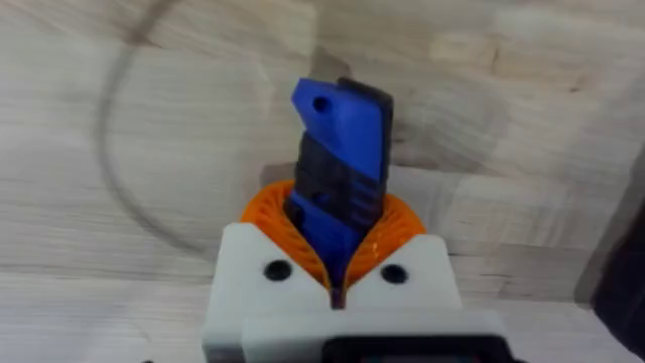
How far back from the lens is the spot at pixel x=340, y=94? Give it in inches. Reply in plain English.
The z-distance from the camera to the spot at pixel x=340, y=94 is 6.2in.
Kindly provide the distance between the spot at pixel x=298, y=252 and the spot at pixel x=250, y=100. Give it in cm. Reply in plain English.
The real-world distance between the spot at pixel x=298, y=252 and the spot at pixel x=250, y=100 is approximately 8.7cm.
